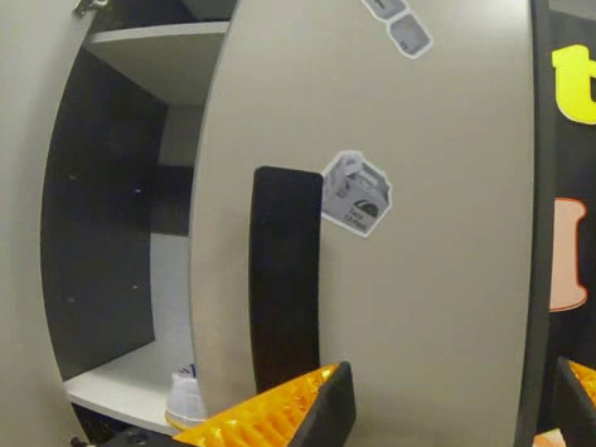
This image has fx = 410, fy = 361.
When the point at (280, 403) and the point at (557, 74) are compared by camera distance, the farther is the point at (557, 74).
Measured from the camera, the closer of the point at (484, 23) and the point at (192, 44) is the point at (484, 23).
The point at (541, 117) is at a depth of 28.3 centimeters.
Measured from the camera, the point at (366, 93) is 27.6 centimeters away.
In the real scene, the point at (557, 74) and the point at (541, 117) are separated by 79.7 centimeters, point to point.
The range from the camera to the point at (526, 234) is 28.5 centimeters.
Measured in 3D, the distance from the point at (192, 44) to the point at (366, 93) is 26.6 centimeters.
